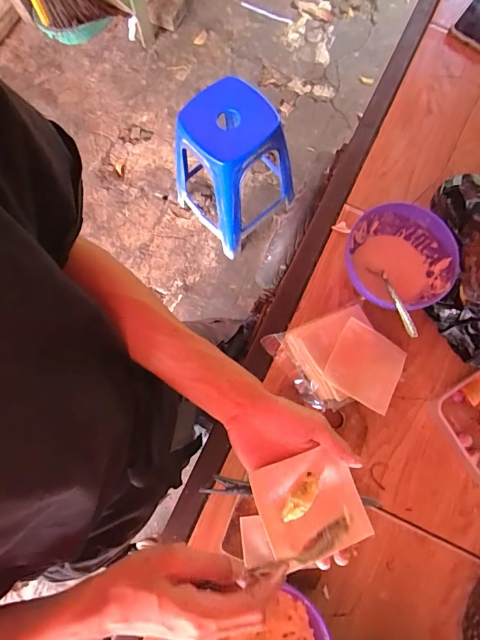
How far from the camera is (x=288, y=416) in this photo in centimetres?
40.1

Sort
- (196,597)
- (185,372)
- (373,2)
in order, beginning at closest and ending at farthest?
1. (196,597)
2. (185,372)
3. (373,2)

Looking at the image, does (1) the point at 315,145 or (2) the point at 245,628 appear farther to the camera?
(1) the point at 315,145

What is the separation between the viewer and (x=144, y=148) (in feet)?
5.313

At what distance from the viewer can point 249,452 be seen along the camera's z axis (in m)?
0.412

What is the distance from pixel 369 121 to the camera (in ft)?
2.292

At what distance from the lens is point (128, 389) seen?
41.3cm

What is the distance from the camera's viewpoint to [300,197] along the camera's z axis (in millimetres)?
1103

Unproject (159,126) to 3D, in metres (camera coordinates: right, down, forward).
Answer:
(-0.326, -0.786, 1.650)

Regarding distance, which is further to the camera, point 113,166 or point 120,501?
point 113,166

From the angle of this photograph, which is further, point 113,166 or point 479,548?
point 113,166

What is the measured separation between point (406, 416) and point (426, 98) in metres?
0.546

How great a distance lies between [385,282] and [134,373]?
0.381 m

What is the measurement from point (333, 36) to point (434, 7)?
1190 millimetres

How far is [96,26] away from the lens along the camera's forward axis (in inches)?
66.38

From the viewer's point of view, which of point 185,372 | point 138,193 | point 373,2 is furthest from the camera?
point 373,2

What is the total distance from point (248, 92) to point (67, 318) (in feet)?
3.546

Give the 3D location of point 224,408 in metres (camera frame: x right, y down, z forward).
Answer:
(-0.016, 0.089, 0.410)

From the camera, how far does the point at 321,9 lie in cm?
182.2

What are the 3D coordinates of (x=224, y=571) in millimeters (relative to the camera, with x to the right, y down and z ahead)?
(-14, 222, 359)

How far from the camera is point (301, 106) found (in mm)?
1698

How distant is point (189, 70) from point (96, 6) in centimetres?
45.7

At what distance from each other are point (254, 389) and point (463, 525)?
392mm
